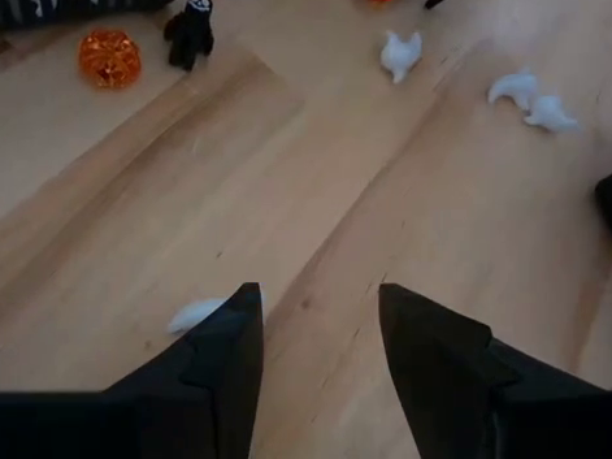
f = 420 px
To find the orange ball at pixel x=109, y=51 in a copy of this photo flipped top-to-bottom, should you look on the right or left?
left
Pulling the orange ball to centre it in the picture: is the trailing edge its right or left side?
left
